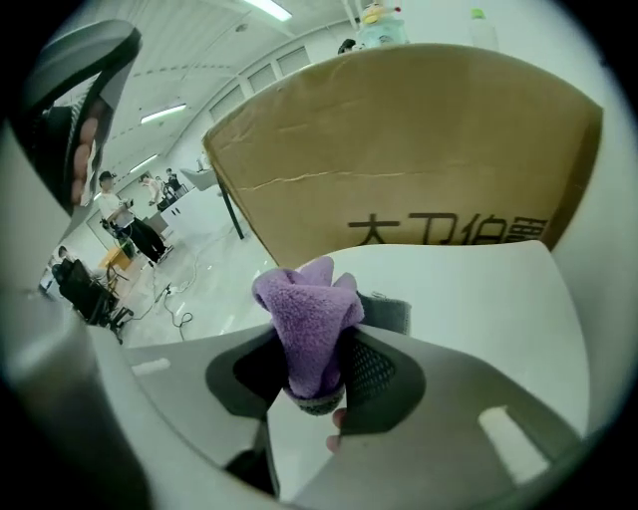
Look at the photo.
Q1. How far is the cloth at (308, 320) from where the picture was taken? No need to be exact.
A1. 8 centimetres

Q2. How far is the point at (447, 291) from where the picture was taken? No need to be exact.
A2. 14 centimetres

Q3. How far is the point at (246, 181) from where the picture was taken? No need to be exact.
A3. 24 centimetres

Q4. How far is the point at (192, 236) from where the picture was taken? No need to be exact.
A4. 161 centimetres

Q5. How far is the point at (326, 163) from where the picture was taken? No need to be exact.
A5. 18 centimetres

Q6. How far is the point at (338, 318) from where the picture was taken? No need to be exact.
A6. 8 centimetres

